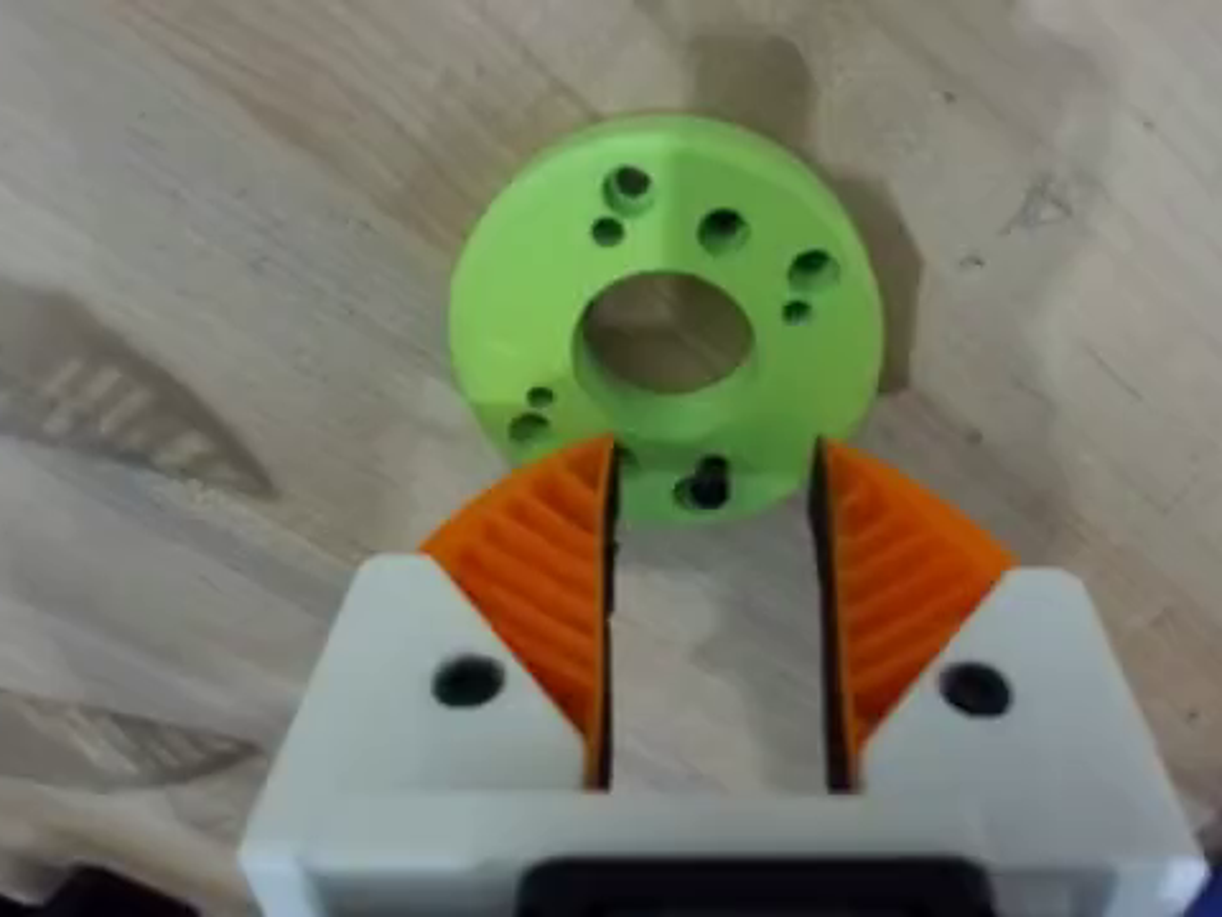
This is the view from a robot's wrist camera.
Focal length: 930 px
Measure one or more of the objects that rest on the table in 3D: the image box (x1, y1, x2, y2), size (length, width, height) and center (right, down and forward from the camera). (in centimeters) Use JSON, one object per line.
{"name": "green plastic ring", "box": [451, 115, 883, 522], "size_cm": [8.4, 8.3, 2.1], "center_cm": [1.2, -2.9, 19.4]}

